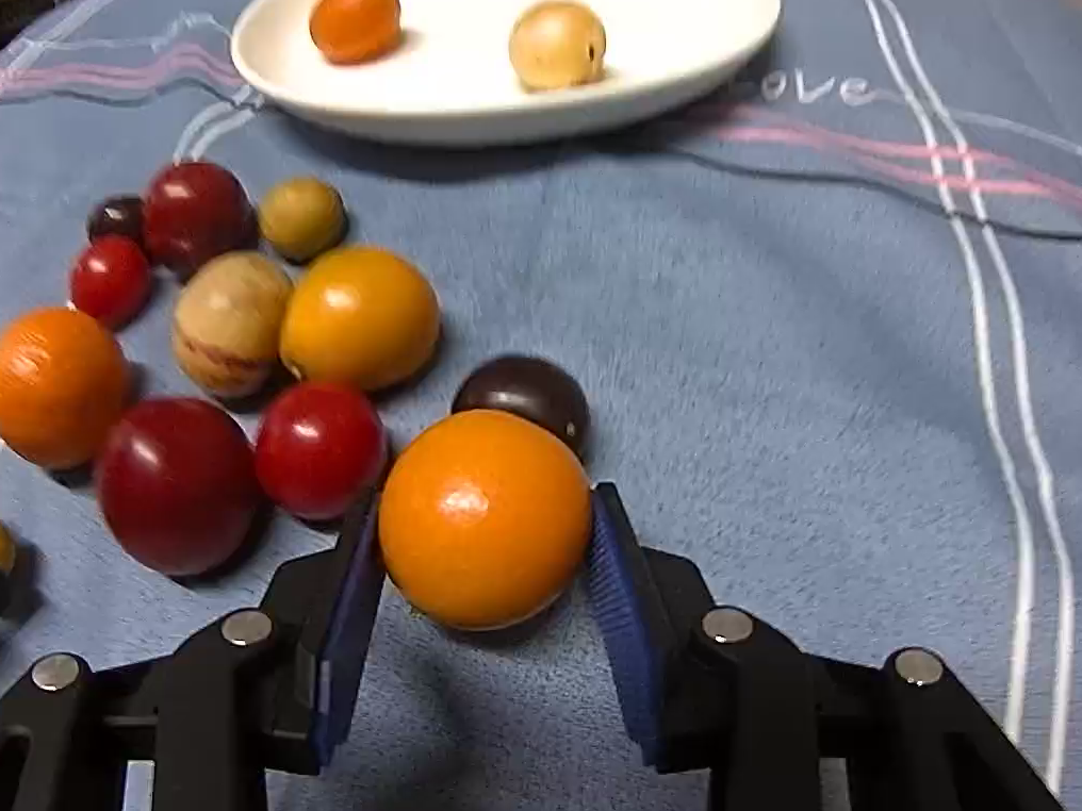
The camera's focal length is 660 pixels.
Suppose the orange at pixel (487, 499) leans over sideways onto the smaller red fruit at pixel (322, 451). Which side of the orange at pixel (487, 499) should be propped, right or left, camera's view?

left

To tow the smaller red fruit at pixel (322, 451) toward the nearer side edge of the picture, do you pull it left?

yes

